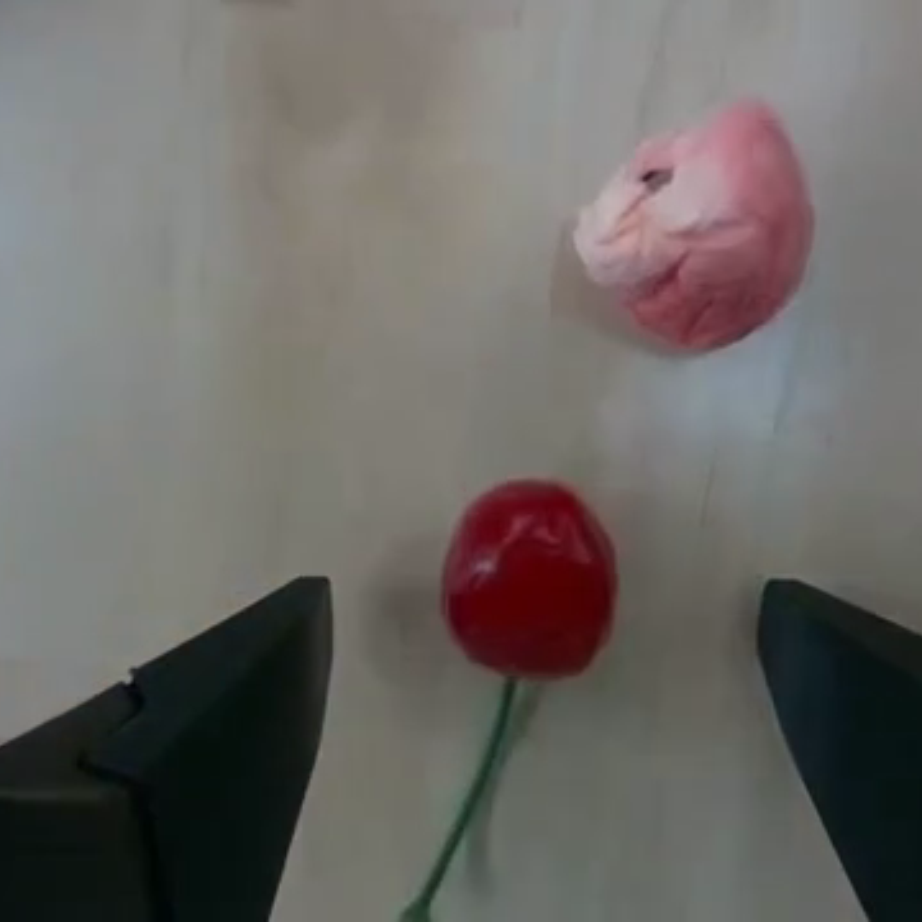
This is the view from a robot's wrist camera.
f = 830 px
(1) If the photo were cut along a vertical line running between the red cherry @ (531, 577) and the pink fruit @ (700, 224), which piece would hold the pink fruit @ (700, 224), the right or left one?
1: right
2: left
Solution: 1
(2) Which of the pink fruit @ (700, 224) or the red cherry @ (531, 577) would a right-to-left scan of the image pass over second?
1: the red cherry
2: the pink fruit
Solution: 1
